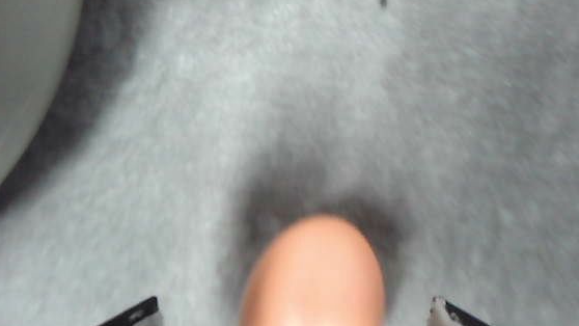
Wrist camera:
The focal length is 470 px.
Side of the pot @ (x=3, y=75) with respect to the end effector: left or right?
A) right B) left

B

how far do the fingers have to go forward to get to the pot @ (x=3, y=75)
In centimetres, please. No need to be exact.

2 cm

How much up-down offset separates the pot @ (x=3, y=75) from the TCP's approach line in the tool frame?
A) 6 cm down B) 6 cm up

B

